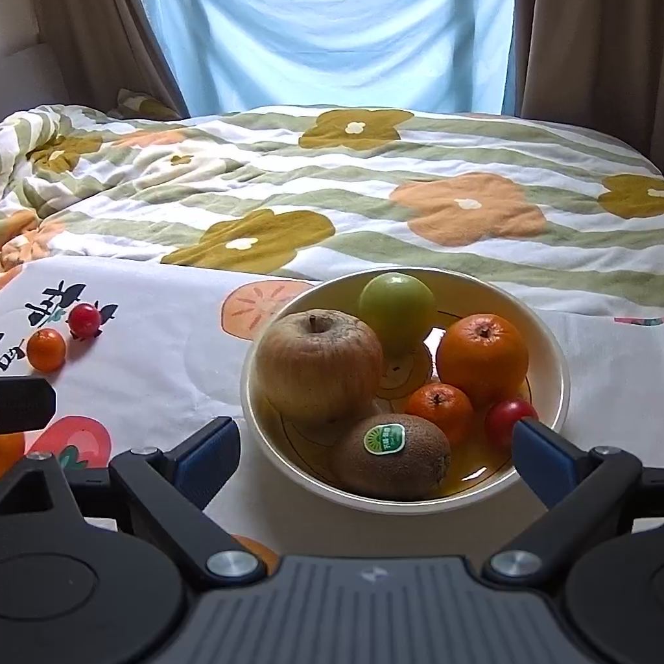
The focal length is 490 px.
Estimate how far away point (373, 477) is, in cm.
22.6
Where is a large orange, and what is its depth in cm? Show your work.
Position in the image: (482, 353)
Endpoints: (447, 330), (521, 384)
Size in pixels = sqrt((521 - 447)**2 + (384 - 330)**2) = 92 px
Actual size ~ 5.5 cm
Depth = focal length * actual size / size in pixels = 490 * 5.5 / 92 = 29.3 cm
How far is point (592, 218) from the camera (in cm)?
81.5
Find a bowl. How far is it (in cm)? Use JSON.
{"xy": [479, 471], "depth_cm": 25.3}
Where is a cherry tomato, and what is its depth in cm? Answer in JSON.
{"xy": [500, 418], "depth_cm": 25.6}
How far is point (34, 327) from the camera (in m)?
0.379
